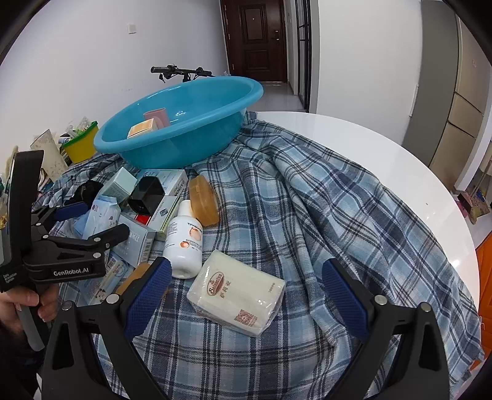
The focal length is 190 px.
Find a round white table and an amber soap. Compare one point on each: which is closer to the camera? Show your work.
Round white table: pixel (399, 160), depth ≈ 29.0 cm
Amber soap: pixel (203, 200), depth ≈ 20.1 cm
Depths: 20.1 < 29.0
Closer to the camera: amber soap
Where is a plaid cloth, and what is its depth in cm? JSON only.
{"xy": [307, 215], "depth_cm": 18.6}
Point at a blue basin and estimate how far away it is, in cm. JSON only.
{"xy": [184, 147], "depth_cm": 25.4}
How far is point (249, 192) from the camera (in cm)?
22.4
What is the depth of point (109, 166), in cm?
35.1
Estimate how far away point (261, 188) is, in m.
0.229
